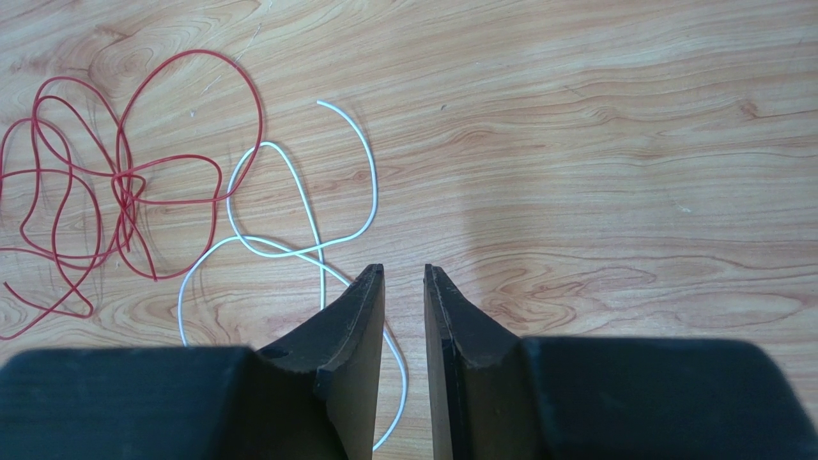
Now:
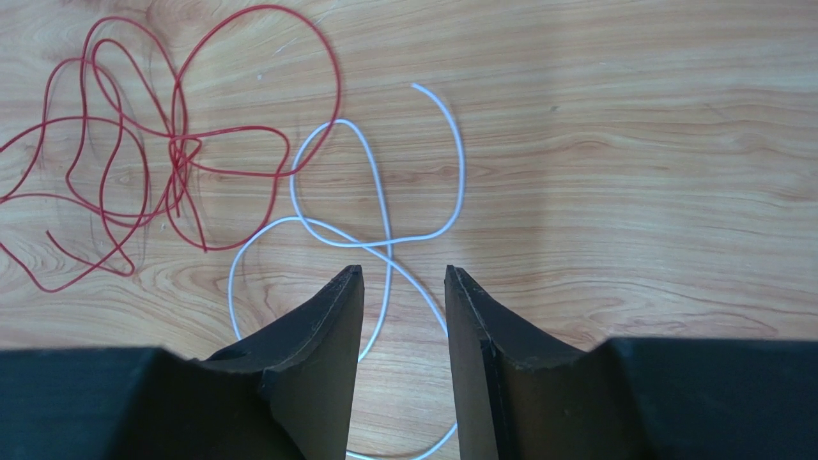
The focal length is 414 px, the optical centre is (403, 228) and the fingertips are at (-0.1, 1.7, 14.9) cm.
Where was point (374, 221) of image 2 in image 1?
[304, 230]
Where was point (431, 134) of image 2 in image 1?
[343, 144]
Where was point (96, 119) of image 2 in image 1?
[47, 170]
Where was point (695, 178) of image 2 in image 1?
[568, 151]
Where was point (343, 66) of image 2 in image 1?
[262, 95]
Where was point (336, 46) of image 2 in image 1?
[255, 79]
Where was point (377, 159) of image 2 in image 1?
[300, 173]
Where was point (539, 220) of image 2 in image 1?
[445, 208]
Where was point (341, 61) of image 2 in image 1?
[260, 90]
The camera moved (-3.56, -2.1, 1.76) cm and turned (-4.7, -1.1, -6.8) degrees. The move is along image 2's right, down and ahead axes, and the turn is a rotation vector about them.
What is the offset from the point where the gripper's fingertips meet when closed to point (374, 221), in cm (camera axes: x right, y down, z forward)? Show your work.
Same point in image 1: (304, 230)
Lens distortion: small
Corrected for the turn = (304, 230) rotated by (4.7, 1.1, 6.8) degrees = (314, 185)
Parallax in x = 314 - 374 = -60 px
Pixels from centre = 314 - 403 = -89 px
Depth = (focal length * move right - pixels from centre * move ahead) / parallax = (414 * (-3.56) - (-89) * 1.76) / (-60) = (-1473.84 - (-156.64)) / (-60) = -1317.2 / (-60) = 22.0 cm
Right of the camera = (x - centre x) * depth / focal length = (374 - 403) * 22.0 / 414 = -1.5 cm
Down from the camera = (y - centre y) * depth / focal length = (221 - 228) * 22.0 / 414 = -0.4 cm
Offset = (right, down, depth) - fingertips = (-1.5, -0.4, 22.0) - (-0.1, 1.7, 14.9) = (-1.4, -2.1, 7.1) cm
Between the fingers? no
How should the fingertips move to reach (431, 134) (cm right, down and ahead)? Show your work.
Same point in image 1: (343, 144)
Lens distortion: small
Corrected for the turn = (343, 144) rotated by (4.7, 1.1, 6.8) degrees = (362, 102)
Parallax in x = 362 - 431 = -69 px
Pixels from centre = 362 - 403 = -41 px
Depth = (focal length * move right - pixels from centre * move ahead) / parallax = (414 * (-3.56) - (-41) * 1.76) / (-69) = (-1473.84 - (-72.16)) / (-69) = -1401.68 / (-69) = 20.3 cm
Right of the camera = (x - centre x) * depth / focal length = (431 - 403) * 20.3 / 414 = 1.4 cm
Down from the camera = (y - centre y) * depth / focal length = (134 - 228) * 20.3 / 414 = -4.6 cm
Offset = (right, down, depth) - fingertips = (1.4, -4.6, 20.3) - (-0.1, 1.7, 14.9) = (1.5, -6.3, 5.4) cm
Between the fingers? no
